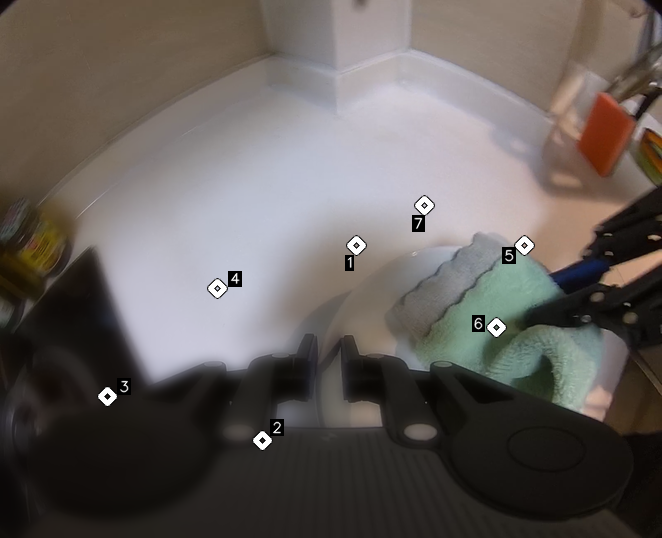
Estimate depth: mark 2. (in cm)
5.7
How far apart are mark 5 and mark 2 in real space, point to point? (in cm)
31.8
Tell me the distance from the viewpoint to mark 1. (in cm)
29.6
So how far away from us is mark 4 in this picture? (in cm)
28.2
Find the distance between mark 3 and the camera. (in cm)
22.2
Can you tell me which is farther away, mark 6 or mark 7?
mark 7
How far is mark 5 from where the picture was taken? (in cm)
28.3
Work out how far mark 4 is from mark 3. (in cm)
16.4
